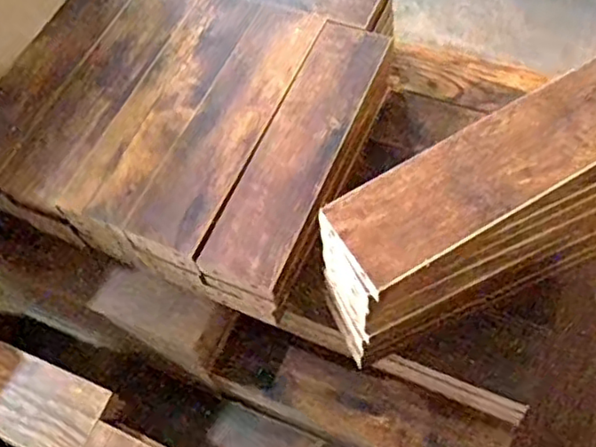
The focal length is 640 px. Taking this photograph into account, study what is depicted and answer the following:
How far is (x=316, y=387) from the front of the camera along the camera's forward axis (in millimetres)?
551

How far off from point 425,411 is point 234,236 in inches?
8.53

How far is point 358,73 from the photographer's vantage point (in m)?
0.543

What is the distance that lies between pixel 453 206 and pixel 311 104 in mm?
201

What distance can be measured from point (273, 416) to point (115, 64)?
35.0cm

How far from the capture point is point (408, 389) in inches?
21.26

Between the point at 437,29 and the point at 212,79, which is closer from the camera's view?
the point at 212,79

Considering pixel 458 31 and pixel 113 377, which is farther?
pixel 458 31

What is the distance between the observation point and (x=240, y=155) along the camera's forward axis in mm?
510

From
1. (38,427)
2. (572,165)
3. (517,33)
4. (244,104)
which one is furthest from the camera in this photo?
(517,33)

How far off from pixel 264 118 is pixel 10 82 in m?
0.229

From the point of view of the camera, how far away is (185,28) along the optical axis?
1.894 ft

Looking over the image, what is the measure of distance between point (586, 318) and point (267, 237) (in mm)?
452

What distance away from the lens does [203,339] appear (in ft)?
1.721

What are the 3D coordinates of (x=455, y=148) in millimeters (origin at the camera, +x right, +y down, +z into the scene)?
(93, -44, 381)

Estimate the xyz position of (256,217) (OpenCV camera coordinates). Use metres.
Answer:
(-0.031, -0.005, 0.482)

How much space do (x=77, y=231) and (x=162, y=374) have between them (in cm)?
16.9

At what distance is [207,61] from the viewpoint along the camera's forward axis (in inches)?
21.93

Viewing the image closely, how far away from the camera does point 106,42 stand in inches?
22.76

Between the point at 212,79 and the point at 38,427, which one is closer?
the point at 38,427

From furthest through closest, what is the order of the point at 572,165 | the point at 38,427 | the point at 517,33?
the point at 517,33, the point at 38,427, the point at 572,165

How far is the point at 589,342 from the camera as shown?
0.742 metres

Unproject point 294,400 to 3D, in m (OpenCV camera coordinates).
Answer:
(-0.003, 0.151, 0.551)
